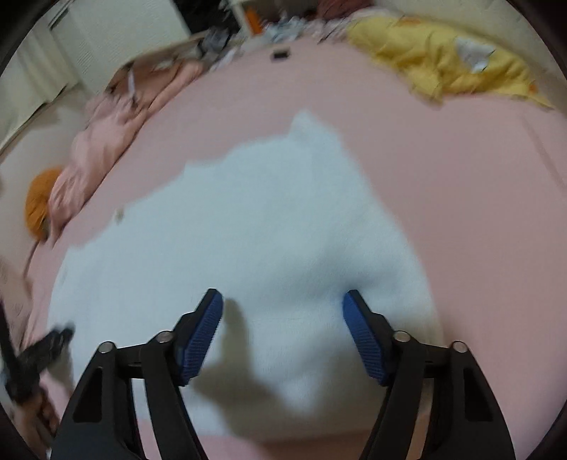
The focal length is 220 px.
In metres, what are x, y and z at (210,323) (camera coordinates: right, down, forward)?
(-0.038, 0.046, 0.106)

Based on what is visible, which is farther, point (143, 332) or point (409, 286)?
point (143, 332)

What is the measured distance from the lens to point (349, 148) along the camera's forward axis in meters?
0.21

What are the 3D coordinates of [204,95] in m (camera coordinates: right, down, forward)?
(-0.245, -0.446, 0.549)

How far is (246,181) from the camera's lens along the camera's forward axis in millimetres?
215

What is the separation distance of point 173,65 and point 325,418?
1.39 metres

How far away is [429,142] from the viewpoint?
186mm

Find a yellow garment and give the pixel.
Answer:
(450, 63)

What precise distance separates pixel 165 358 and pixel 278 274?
0.10 meters

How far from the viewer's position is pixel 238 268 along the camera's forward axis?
0.16m

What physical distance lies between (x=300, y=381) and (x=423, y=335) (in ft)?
0.26

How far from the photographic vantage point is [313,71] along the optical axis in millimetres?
405

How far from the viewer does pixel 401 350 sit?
6.6cm

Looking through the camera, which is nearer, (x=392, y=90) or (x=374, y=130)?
(x=374, y=130)

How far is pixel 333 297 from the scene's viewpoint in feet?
0.43

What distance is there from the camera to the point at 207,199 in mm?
220

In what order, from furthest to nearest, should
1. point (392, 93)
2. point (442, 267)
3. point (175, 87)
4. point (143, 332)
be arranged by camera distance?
point (175, 87) > point (392, 93) > point (143, 332) > point (442, 267)

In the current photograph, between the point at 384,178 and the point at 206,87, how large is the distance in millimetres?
768
